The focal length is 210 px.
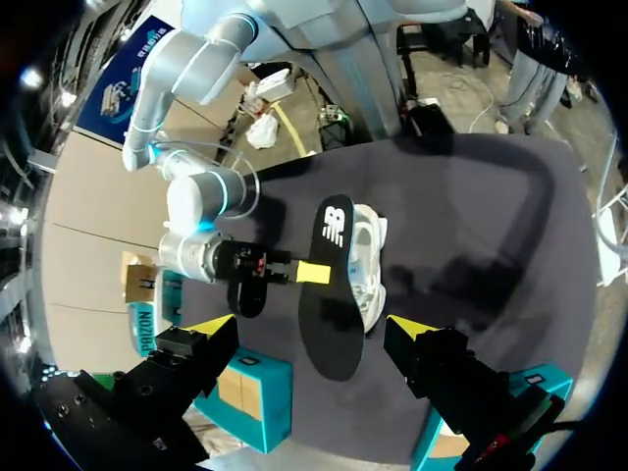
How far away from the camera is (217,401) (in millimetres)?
588

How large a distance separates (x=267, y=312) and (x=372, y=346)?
0.33m

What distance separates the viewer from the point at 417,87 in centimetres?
125.6

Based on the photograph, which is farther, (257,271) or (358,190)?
(358,190)

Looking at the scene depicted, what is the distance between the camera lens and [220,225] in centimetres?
78.8

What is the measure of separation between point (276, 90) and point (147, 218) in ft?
6.35

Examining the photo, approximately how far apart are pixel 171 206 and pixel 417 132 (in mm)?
1152

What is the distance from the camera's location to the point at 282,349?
54.8 cm

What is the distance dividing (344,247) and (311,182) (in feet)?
1.32

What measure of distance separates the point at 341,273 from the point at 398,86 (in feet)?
2.78

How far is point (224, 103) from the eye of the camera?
7.011ft

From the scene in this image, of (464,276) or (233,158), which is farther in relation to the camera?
(233,158)

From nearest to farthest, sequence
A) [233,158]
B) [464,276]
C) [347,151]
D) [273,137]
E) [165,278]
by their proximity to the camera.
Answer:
[464,276] → [347,151] → [165,278] → [273,137] → [233,158]

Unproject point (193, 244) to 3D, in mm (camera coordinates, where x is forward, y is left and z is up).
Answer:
(323, 208, -7)

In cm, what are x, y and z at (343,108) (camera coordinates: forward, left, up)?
(81.1, -14.7, 61.1)

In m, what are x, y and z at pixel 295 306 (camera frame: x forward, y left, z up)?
(0.558, 0.045, -0.184)

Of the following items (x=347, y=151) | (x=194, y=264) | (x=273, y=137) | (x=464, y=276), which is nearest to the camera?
(x=194, y=264)

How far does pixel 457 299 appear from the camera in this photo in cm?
36.9

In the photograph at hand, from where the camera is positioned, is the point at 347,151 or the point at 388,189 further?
the point at 347,151

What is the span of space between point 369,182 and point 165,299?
5.476 ft

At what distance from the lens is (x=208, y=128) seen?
6.695ft

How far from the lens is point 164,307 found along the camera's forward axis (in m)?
1.30

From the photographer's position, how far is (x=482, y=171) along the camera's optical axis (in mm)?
378
